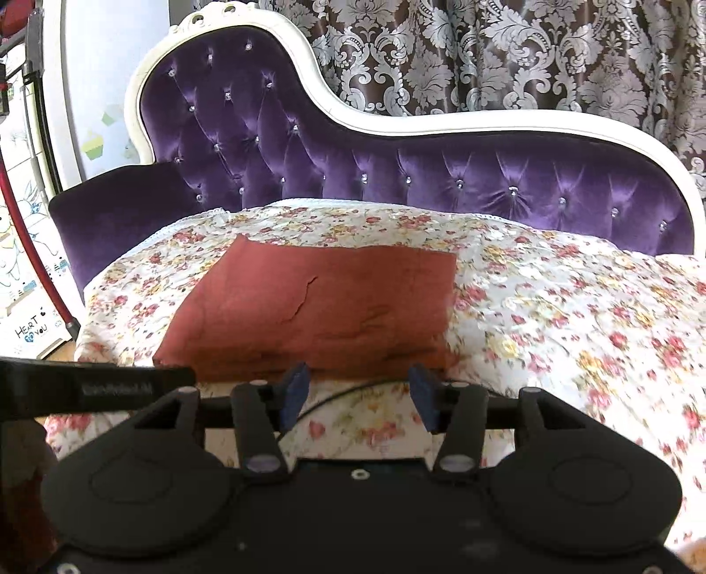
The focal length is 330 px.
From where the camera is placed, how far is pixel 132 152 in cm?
69.8

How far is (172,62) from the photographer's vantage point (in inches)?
21.95

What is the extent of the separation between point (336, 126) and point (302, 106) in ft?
0.308

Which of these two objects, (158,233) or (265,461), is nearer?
(265,461)

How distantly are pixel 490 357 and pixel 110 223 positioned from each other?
73.5 centimetres

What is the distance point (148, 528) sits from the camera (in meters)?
0.033

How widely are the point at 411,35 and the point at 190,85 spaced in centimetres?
51.5

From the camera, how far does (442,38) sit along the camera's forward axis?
0.459 m

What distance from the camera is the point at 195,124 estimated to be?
631 millimetres

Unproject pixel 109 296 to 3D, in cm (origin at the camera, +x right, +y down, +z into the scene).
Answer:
(-39.1, 1.0, 39.4)

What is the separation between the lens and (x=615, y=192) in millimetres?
401

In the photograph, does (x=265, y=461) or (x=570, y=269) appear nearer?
(x=265, y=461)

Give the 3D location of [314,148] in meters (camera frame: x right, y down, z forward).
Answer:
(-0.104, -0.300, 0.647)

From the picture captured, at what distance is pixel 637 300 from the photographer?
0.301 meters

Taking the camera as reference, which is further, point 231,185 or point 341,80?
point 231,185

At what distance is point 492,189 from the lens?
0.512m

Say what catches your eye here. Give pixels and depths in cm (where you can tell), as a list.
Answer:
- rust-red pants (318,305): 30.6 cm
- floral sheet (552,300): 32.6 cm
- thin black cable (336,395)

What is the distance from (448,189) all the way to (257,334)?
430 millimetres
